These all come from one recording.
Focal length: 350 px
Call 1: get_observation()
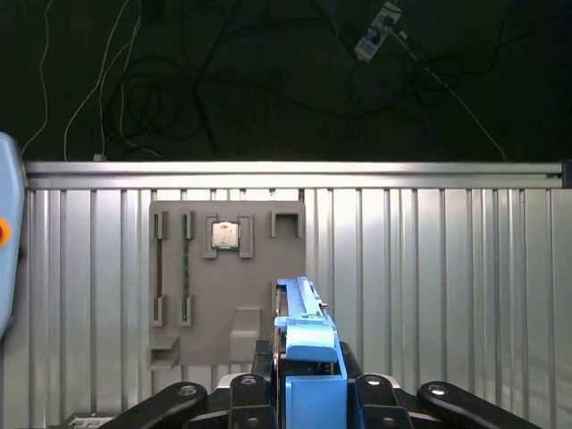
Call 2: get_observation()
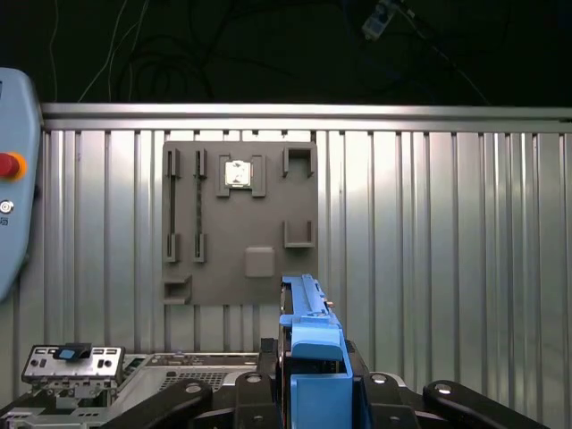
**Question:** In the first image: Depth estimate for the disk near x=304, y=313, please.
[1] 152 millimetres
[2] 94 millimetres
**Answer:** 1

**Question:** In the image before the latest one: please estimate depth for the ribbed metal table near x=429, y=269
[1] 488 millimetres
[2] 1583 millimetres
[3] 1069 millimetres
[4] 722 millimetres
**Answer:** 1

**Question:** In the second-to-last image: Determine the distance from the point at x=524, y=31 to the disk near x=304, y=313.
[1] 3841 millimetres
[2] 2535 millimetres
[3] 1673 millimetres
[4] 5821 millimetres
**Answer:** 3

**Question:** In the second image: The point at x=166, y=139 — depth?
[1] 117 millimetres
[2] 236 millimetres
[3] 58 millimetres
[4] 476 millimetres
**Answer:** 4

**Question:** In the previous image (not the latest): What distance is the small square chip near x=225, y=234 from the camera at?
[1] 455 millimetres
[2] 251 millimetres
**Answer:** 1

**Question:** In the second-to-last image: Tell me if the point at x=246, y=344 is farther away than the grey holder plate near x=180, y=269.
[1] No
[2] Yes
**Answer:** 1

